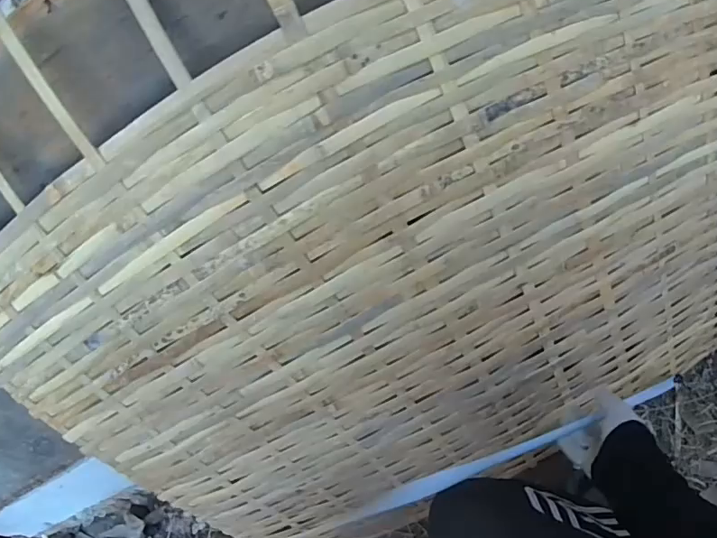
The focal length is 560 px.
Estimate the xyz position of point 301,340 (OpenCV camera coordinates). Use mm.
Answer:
(-66, 80, 628)

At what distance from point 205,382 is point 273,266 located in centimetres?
18.0

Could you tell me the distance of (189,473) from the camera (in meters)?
0.727

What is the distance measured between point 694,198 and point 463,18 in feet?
1.371

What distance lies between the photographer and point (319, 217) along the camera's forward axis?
54.2 centimetres

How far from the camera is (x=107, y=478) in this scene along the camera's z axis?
3.653 ft

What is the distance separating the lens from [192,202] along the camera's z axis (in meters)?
0.505

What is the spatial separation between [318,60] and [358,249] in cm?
20.2

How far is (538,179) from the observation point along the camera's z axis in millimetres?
573

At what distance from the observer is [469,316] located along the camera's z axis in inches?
26.03

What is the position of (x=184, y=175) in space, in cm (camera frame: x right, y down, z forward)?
(-16.2, -8.6, 48.9)

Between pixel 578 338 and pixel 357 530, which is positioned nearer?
pixel 578 338

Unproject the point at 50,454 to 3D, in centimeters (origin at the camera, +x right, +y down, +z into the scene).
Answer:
(-58.8, 31.8, 87.0)

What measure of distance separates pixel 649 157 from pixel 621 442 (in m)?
0.341

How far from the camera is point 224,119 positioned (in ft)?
1.540

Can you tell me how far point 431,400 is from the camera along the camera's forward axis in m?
0.734

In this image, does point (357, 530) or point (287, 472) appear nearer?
point (287, 472)

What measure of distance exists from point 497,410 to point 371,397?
206 millimetres

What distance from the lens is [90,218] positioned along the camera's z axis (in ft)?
1.601

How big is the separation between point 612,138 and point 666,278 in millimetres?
273
